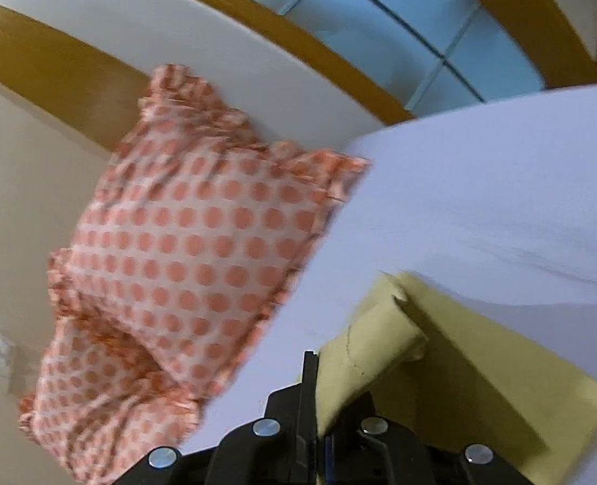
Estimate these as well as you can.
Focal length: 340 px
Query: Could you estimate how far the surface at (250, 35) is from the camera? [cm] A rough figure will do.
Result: 57
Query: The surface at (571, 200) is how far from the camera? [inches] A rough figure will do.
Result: 5
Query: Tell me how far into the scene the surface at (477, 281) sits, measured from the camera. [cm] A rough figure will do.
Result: 17
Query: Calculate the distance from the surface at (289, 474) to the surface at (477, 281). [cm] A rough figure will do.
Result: 16
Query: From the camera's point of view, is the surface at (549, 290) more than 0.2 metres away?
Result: nope
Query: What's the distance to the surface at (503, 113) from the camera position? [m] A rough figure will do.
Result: 0.24
